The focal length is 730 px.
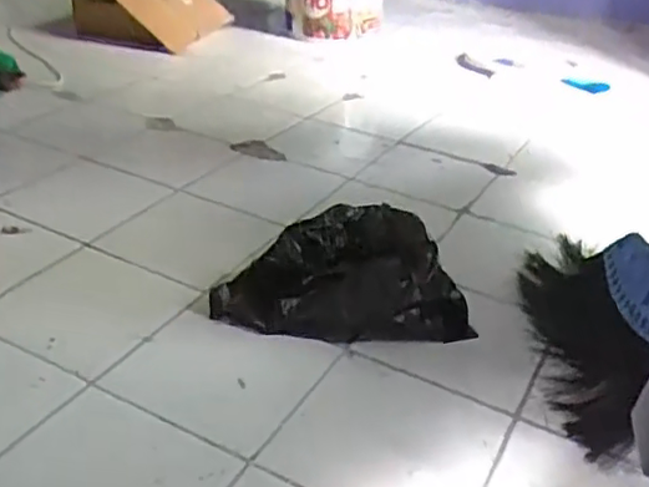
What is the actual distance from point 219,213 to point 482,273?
405mm

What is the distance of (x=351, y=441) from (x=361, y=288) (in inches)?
8.73

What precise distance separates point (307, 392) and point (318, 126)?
73.6 centimetres

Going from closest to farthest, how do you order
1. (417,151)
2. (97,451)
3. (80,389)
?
1. (97,451)
2. (80,389)
3. (417,151)

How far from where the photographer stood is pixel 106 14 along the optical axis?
1645 mm

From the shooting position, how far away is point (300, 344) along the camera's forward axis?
0.87m

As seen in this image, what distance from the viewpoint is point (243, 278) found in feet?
3.06

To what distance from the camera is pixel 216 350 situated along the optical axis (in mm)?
823

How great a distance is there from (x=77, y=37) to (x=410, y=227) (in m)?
1.20

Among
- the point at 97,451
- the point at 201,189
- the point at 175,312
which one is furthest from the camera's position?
the point at 201,189

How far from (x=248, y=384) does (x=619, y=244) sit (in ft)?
1.60

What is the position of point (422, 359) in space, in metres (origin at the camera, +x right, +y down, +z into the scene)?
(0.115, 0.135, 0.858)

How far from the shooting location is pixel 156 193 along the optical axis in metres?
1.18

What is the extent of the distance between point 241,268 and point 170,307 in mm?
109

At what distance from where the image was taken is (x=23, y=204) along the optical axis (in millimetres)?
1077

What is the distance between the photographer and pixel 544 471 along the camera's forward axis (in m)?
0.72

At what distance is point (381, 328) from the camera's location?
0.89 m

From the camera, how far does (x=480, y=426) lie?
76.6cm

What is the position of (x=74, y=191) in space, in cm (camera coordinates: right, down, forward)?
(-40.4, -8.4, 117.8)

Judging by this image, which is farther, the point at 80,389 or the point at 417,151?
the point at 417,151

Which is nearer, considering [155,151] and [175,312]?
[175,312]

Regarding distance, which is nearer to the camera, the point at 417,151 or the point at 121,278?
the point at 121,278

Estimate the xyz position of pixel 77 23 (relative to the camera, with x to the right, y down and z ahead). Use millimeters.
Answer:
(-599, -536, 1769)
